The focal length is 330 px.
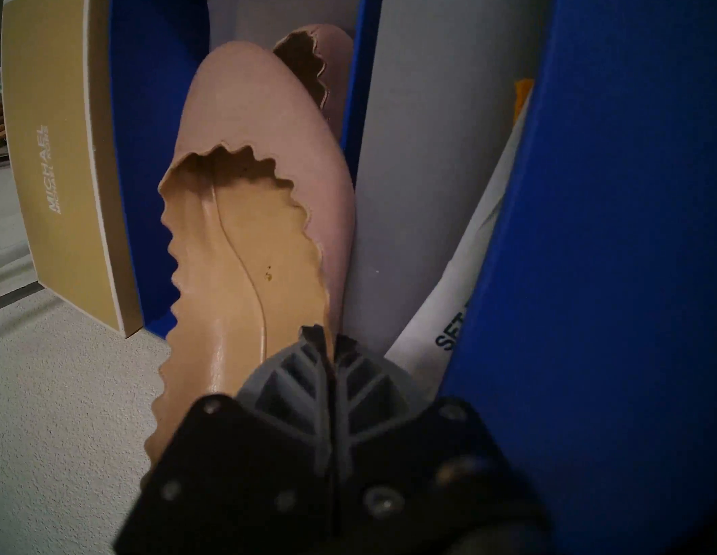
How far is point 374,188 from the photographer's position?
0.126 meters

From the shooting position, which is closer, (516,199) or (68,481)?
(516,199)

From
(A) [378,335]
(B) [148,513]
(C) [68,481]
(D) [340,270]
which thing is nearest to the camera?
(B) [148,513]

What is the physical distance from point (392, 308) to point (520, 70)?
101 mm

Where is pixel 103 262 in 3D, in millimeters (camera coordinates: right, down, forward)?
(-200, -10, 230)

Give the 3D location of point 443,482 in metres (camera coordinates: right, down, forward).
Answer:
(0.017, 0.039, 0.062)

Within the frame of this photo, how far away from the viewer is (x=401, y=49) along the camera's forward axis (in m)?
0.100

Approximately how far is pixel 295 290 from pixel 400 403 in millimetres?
64

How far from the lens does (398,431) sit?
0.074 m

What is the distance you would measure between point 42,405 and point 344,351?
1.051 feet

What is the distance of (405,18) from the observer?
9.5 cm

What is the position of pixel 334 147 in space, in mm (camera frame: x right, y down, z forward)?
(-8, -49, 122)

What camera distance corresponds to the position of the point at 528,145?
62 mm

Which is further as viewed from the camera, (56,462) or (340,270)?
(56,462)

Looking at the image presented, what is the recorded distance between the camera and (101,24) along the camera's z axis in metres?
0.149

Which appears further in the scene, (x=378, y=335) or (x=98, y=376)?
(x=98, y=376)

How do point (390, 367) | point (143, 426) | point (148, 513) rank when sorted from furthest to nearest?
point (143, 426) → point (390, 367) → point (148, 513)

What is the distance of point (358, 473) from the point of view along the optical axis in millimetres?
63

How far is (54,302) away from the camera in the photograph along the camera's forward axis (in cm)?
36.4

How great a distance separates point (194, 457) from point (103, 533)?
0.730ft

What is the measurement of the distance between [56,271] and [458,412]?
364 millimetres

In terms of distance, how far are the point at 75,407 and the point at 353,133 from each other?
12.95 inches

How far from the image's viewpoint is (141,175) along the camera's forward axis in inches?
8.61
